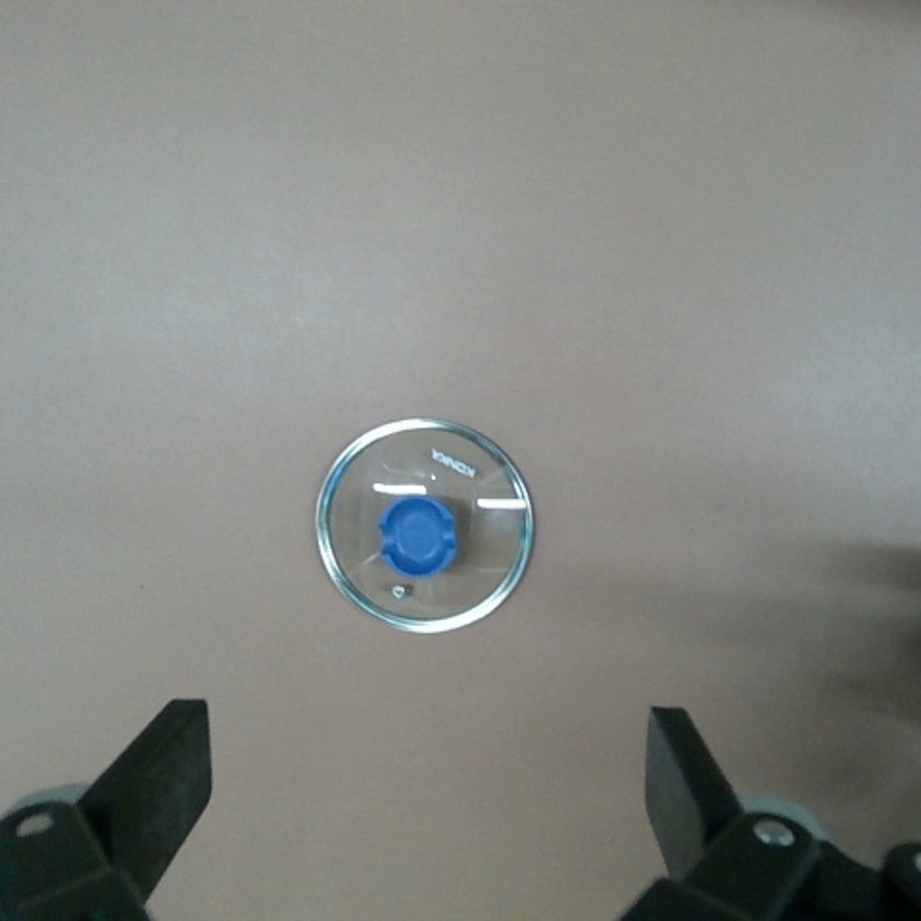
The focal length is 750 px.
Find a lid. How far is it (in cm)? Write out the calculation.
Position in the image: (480, 557)
Edges: (326, 475), (522, 573)
Size in pixels = sqrt((522 - 326)**2 + (573 - 475)**2) = 219 px
Real size ~ 17.5 cm
Depth = focal length * real size / size in pixels = 750 * 17.5 / 219 = 59.9 cm
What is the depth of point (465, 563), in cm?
59.9
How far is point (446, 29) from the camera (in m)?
0.561
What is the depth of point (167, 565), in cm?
61.0
